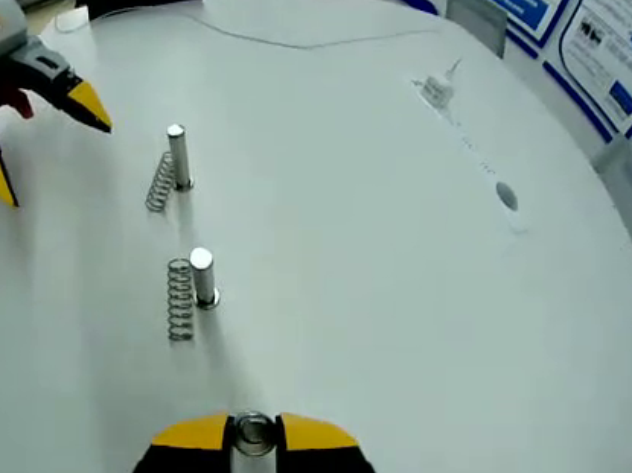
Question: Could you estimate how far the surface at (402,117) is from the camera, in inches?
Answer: About 14.3 in from the camera.

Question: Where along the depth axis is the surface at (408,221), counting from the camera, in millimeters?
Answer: Roughly 274 mm.

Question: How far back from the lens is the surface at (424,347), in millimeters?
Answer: It's 216 mm away.

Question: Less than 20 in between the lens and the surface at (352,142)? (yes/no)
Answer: yes

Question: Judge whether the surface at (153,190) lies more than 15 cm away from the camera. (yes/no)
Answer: yes

